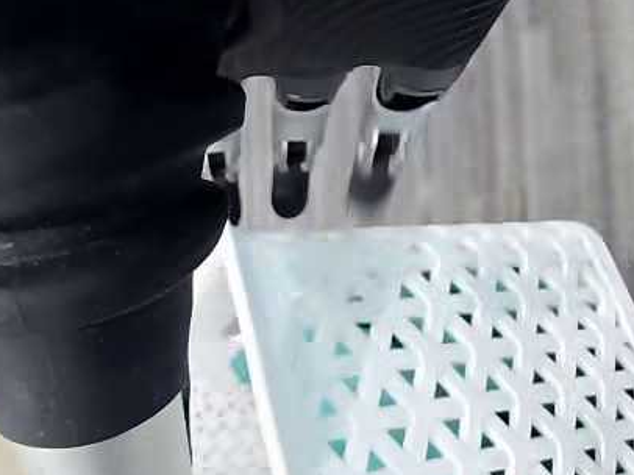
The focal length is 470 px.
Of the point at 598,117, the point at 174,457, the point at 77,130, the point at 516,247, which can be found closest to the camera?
the point at 77,130

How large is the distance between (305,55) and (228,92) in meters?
0.025

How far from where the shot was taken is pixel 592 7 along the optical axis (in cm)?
63.6

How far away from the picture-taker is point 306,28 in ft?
0.264

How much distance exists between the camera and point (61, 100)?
48mm

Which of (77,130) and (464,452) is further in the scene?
(464,452)

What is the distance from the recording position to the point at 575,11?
651 millimetres

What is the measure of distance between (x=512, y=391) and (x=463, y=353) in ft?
0.063

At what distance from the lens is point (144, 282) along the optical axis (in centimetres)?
6.0

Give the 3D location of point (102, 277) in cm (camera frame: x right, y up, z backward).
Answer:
(-2.7, -0.5, -5.6)

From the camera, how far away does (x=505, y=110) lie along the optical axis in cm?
71.1

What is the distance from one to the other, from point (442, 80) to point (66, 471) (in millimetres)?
112

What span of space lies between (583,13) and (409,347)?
2.084 feet

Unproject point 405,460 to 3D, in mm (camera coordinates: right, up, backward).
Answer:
(26, -68, -147)

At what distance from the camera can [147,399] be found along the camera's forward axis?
2.84 inches

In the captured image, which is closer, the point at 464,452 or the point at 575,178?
the point at 464,452

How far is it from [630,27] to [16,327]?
28.25 inches

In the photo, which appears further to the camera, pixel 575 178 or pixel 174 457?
pixel 575 178

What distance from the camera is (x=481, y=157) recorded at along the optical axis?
0.734 meters

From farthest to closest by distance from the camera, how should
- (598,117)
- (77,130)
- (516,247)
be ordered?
(598,117) → (516,247) → (77,130)

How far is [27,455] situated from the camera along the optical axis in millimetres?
67

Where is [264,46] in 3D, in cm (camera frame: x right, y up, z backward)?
(-0.9, 3.2, -8.0)

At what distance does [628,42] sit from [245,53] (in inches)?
26.15
